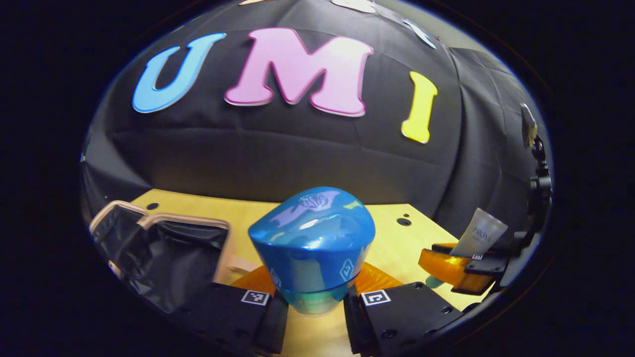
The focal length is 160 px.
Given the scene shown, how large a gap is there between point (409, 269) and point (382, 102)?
483mm

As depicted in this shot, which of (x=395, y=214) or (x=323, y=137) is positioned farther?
(x=395, y=214)

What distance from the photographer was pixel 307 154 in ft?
1.309

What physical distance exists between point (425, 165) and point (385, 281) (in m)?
0.564

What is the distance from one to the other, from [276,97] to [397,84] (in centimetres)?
35.3

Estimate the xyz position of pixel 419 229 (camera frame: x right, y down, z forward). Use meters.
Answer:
(0.325, 0.174, 0.405)

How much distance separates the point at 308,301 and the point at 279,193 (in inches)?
15.46

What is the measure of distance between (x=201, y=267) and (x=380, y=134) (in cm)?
55.3

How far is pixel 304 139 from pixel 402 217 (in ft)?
1.382

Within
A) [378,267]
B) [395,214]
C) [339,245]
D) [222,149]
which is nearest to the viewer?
[339,245]

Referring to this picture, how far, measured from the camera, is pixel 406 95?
36.6 centimetres

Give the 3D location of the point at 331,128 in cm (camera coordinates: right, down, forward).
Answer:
(3.6, -15.1, 37.6)

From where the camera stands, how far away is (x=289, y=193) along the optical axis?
44.7cm

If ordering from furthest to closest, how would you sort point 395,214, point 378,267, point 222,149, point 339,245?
point 395,214
point 222,149
point 378,267
point 339,245

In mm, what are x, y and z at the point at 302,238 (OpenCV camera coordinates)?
(-5, 24, 56)

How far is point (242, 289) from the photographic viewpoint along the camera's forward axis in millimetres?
64

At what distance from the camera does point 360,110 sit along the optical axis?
0.364 m

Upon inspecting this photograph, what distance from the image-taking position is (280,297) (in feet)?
0.219

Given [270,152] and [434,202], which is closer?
[270,152]

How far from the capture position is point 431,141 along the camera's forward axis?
0.456m

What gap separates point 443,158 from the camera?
19.76 inches

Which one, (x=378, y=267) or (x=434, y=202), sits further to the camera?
(x=434, y=202)

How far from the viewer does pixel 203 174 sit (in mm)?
374
